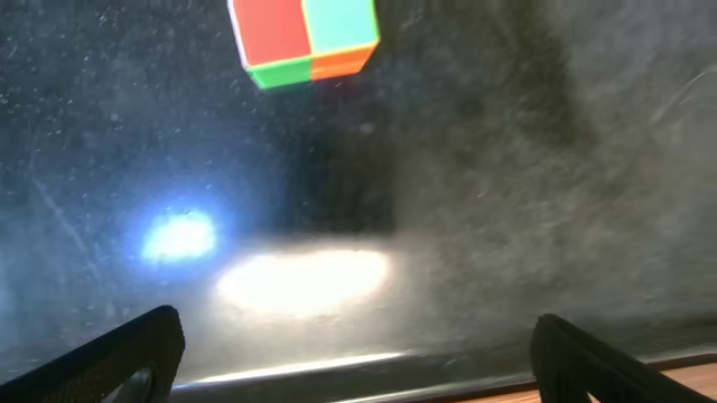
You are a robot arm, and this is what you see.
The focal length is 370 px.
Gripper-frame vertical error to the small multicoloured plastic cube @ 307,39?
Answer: Move 6.4 cm up.
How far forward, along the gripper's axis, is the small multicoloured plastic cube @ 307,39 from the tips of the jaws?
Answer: 6.9 cm or so.
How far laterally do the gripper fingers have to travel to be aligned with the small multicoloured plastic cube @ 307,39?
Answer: Best guess: 1.9 cm left.
